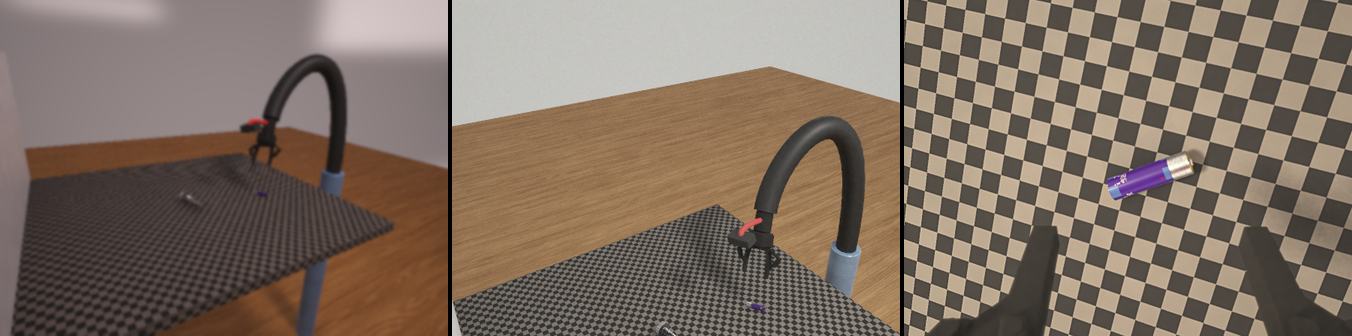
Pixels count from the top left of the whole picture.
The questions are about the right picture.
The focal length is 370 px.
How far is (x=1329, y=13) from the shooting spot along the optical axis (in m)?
0.194

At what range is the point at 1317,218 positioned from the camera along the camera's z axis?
209 mm

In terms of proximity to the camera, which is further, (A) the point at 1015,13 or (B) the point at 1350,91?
(A) the point at 1015,13

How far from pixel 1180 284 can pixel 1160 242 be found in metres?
0.030

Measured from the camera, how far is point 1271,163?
0.210 m

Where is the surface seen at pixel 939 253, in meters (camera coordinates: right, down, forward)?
(-0.139, 0.063, 0.267)

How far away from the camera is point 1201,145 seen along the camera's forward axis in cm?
21.7

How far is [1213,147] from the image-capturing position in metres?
0.215

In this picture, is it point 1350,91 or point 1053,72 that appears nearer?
point 1350,91

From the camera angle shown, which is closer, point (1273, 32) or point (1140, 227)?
point (1273, 32)

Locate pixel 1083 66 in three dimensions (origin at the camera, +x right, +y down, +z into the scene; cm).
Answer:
(-2.7, -6.1, 22.4)

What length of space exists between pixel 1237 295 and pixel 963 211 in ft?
0.629

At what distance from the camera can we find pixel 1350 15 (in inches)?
7.55

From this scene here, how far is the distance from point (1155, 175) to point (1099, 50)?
0.267 ft

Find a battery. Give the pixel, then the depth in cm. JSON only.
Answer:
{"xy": [1150, 175], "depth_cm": 21.1}

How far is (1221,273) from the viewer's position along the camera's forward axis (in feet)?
0.740

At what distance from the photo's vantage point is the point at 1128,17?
214 mm

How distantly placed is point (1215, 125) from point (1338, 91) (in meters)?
0.065
